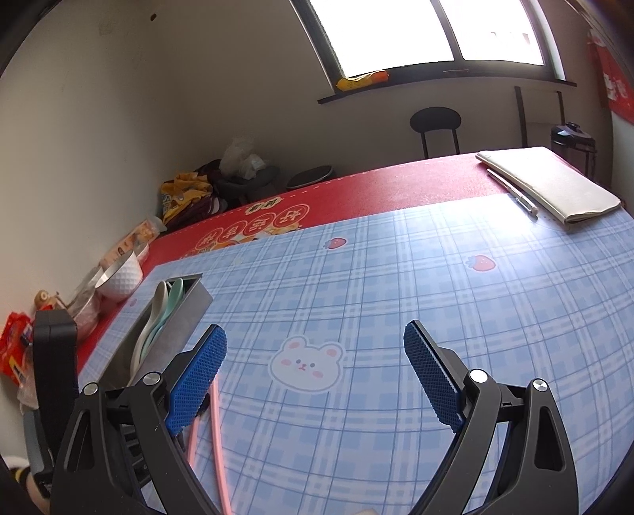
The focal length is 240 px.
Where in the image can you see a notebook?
[551,182]

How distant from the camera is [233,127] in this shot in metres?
1.156

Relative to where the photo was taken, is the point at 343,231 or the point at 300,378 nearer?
the point at 300,378

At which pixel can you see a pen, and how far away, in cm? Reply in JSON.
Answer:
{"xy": [511, 190], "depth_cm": 24.9}

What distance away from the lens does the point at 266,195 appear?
1.224 meters

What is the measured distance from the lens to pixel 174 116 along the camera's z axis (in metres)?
1.067

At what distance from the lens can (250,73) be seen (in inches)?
37.66

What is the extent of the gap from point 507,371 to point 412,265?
0.142 metres

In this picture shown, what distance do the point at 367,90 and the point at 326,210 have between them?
903 millimetres

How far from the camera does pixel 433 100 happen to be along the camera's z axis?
862 mm

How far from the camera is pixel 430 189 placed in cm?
34.4

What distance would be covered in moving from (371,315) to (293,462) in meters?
0.137

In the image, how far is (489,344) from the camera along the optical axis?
0.137 metres

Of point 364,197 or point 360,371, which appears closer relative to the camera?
point 360,371

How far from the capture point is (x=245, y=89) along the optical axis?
1015mm

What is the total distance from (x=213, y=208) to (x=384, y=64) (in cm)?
111.5

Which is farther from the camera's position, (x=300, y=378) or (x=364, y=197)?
(x=364, y=197)

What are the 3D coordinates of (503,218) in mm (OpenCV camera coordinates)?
(231, -54, 227)

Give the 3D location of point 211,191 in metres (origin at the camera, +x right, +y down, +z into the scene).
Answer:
(-0.469, -0.334, 1.032)
